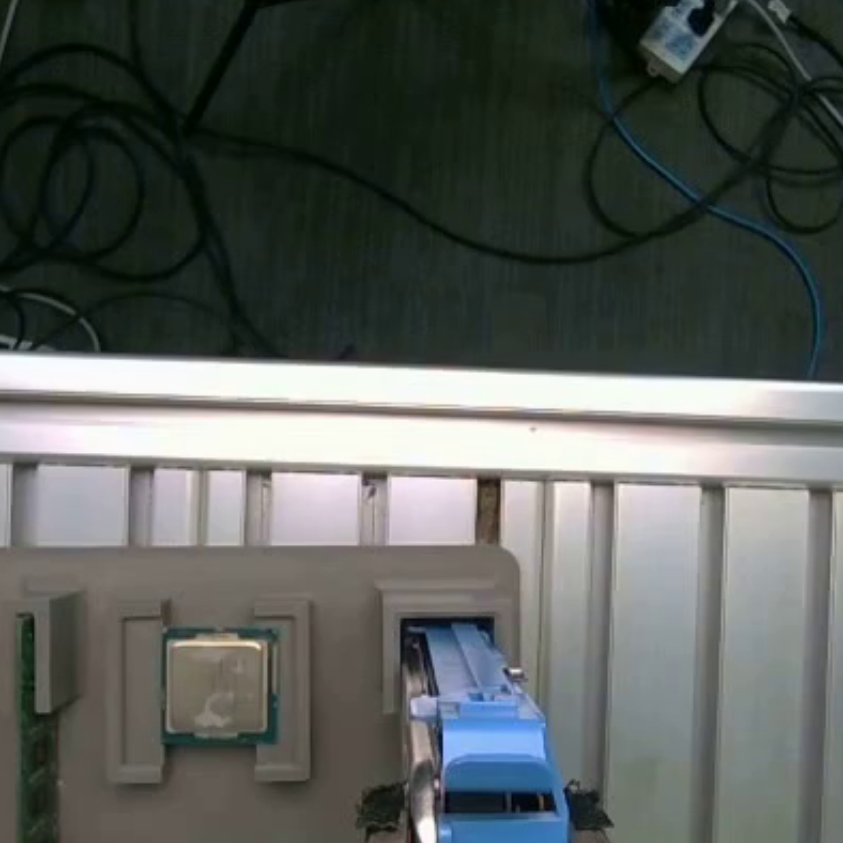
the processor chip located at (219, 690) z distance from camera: 27 centimetres
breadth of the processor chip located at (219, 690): 3 centimetres
